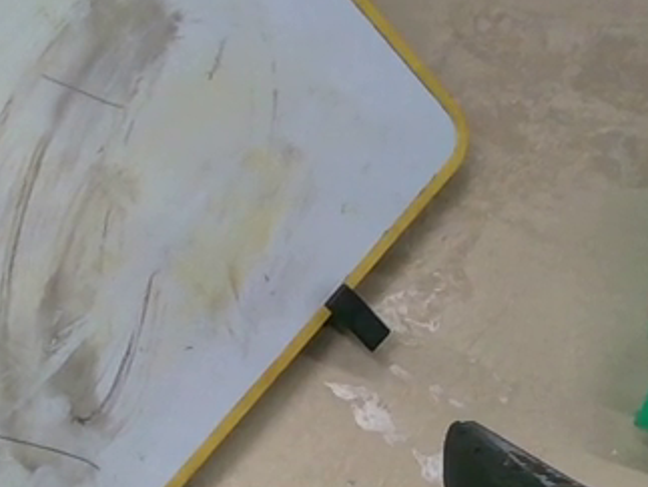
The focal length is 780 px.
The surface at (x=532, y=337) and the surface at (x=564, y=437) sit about 4.7cm from each other.
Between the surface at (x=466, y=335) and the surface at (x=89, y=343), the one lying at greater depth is the surface at (x=466, y=335).
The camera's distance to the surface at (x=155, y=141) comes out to 31.7cm.
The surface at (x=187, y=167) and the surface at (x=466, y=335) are 14.8cm apart.
